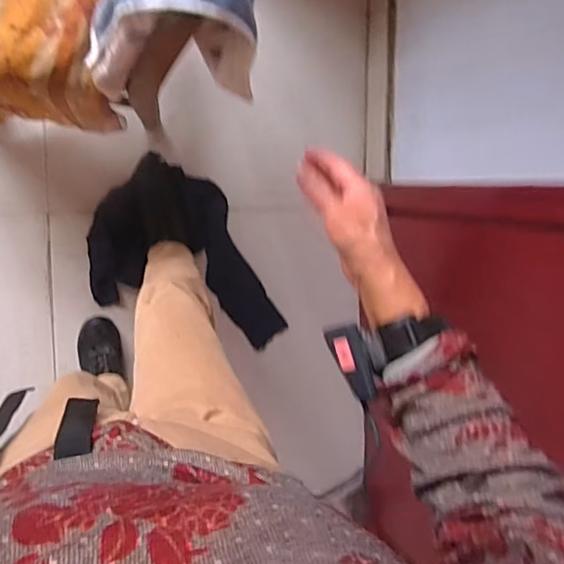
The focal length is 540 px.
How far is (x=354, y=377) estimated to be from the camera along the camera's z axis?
1.668 ft

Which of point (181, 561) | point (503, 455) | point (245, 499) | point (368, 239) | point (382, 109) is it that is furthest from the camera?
point (382, 109)

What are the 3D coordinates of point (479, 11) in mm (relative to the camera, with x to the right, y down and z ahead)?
(354, -508, 1063)

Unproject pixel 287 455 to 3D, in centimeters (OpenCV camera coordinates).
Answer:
(-0.4, 41.7, 138.8)

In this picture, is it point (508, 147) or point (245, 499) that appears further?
point (508, 147)

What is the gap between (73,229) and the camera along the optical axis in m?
1.20

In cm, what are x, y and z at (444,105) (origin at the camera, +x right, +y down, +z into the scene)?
(32.2, -37.2, 118.8)

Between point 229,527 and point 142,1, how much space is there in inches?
16.35

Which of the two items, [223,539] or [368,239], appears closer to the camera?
[223,539]

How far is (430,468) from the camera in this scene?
1.497 feet

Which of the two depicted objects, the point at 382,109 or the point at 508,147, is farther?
the point at 382,109

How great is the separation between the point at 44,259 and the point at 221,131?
1.693ft

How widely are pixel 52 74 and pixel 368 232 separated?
0.55m

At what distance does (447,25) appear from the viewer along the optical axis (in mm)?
1115

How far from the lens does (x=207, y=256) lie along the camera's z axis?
131.5 centimetres

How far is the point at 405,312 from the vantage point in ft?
1.61

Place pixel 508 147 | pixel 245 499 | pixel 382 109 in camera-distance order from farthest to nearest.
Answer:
pixel 382 109
pixel 508 147
pixel 245 499

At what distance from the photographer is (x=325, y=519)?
1.013ft

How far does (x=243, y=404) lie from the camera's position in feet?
2.18

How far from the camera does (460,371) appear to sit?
1.548ft

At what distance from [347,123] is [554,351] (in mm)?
672

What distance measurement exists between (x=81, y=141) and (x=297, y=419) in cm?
84.8

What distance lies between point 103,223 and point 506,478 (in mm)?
1009
